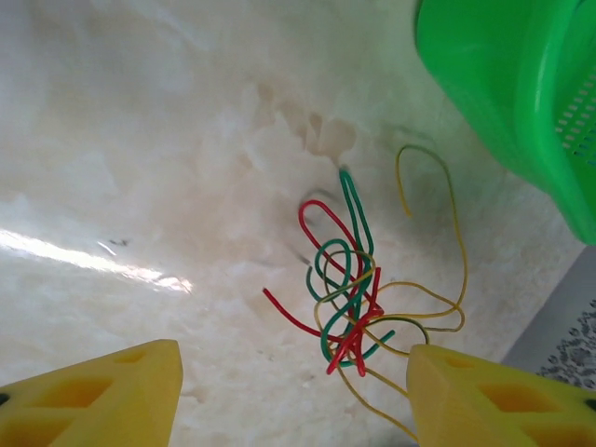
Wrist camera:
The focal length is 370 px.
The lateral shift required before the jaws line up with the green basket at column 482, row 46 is 8.5 centimetres to the right.
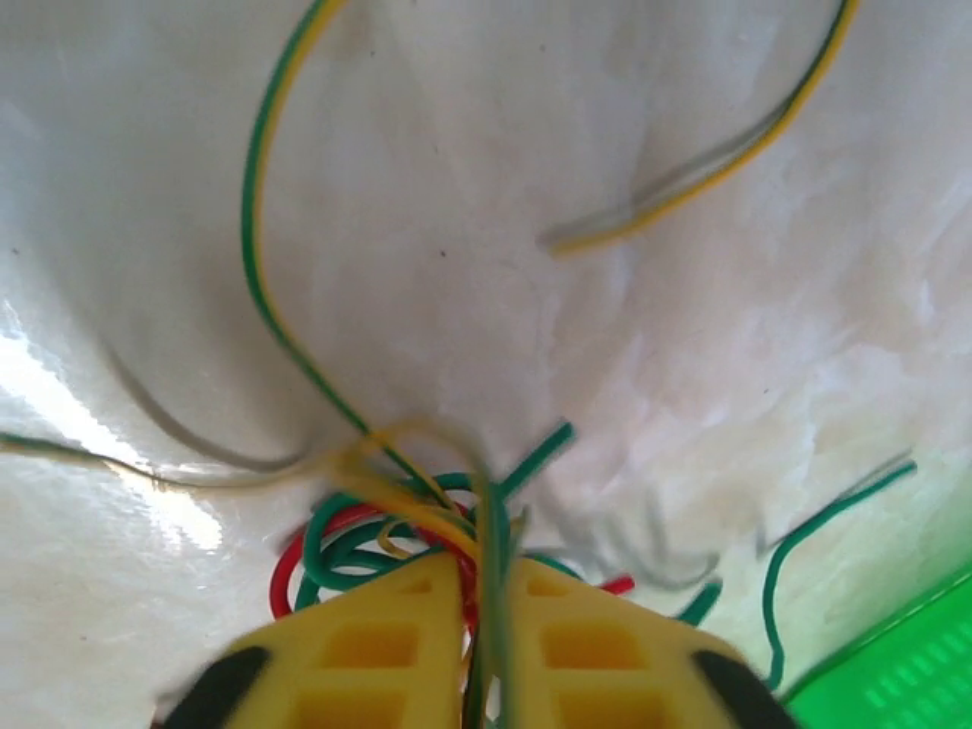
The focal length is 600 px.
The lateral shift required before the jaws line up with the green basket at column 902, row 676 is 15.9 centimetres to the right.
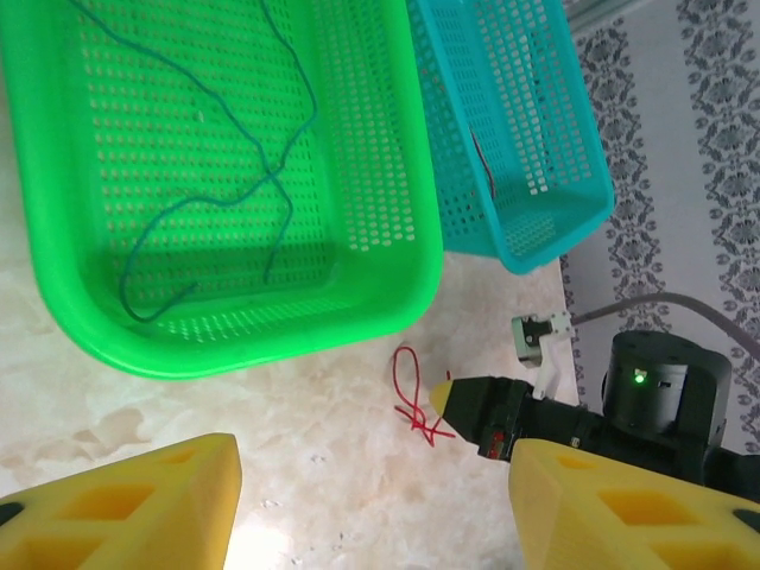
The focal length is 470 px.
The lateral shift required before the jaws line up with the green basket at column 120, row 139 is 17.5 centimetres to the left.
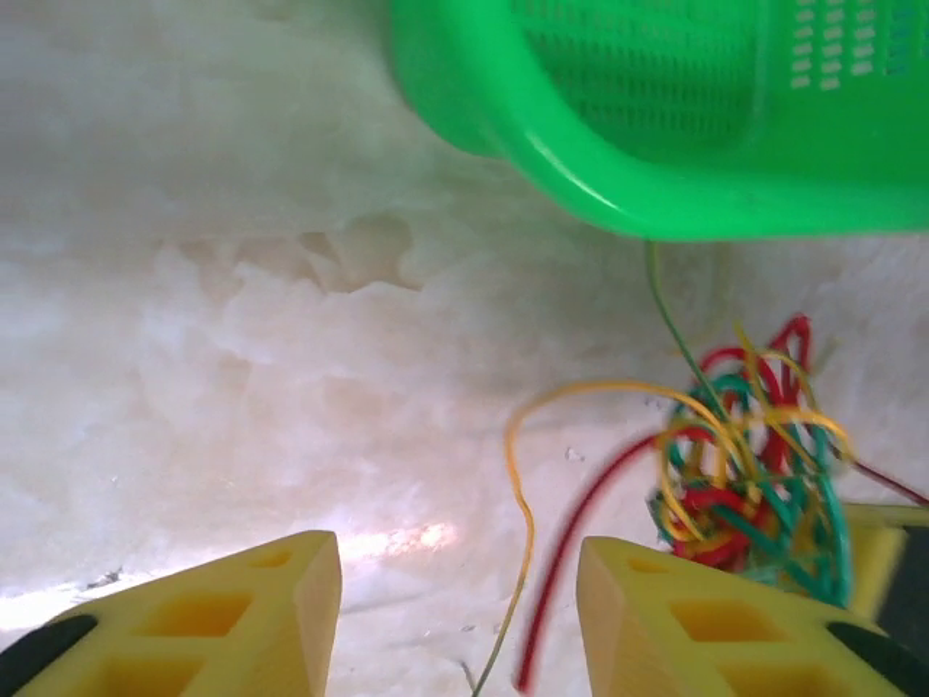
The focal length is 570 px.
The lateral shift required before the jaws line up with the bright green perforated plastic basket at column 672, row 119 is 9.5 centimetres to the right.
